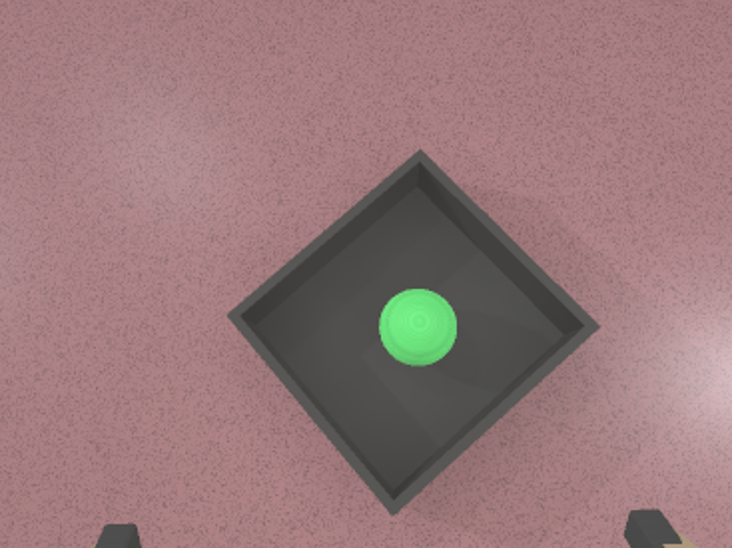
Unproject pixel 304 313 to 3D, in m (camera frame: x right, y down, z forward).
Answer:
(-0.036, 0.023, 0.312)

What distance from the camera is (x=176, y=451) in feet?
0.981

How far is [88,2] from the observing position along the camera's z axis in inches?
14.66

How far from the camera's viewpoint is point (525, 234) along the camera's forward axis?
12.61 inches

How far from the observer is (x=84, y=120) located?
0.351 metres

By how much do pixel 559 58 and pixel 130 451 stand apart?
0.341 m

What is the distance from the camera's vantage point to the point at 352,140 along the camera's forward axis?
1.113 feet

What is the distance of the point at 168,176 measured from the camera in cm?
33.9

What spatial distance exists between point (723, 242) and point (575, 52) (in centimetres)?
13.9

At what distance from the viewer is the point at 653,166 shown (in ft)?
1.071

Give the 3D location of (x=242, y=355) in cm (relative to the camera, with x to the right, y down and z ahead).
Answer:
(-7.2, 4.7, 31.0)

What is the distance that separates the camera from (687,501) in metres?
0.283
